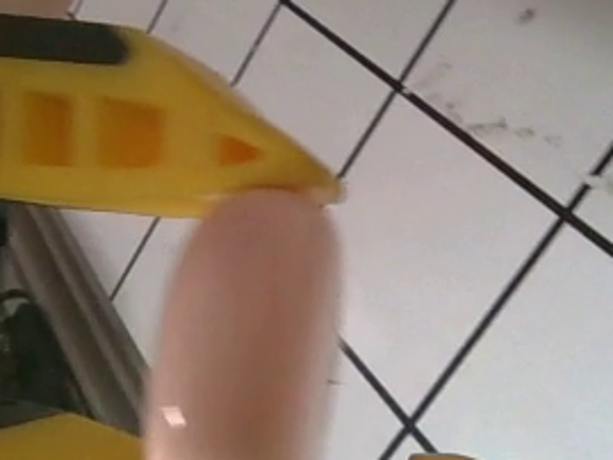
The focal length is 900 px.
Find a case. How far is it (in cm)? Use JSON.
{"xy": [244, 367], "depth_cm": 10.6}
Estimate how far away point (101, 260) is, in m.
0.54
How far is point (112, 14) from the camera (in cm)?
60.0
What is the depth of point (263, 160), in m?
0.12
